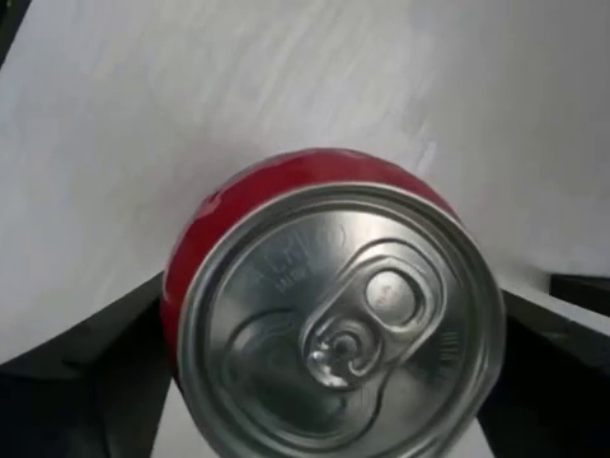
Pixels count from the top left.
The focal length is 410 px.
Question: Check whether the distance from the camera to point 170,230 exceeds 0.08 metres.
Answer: Yes

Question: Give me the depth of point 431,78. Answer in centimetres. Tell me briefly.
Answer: Looking through the camera, point 431,78 is about 18.8 centimetres away.

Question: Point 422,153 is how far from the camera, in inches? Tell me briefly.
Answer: From the viewpoint of this photo, point 422,153 is 7.5 inches away.

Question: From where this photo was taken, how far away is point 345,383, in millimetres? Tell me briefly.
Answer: Point 345,383 lies at roughly 71 millimetres from the camera.

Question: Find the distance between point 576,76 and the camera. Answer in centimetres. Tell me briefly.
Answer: From the viewpoint of this photo, point 576,76 is 20.0 centimetres away.

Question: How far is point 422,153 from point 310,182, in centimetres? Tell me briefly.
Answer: The estimated distance from point 310,182 to point 422,153 is 13.5 centimetres.

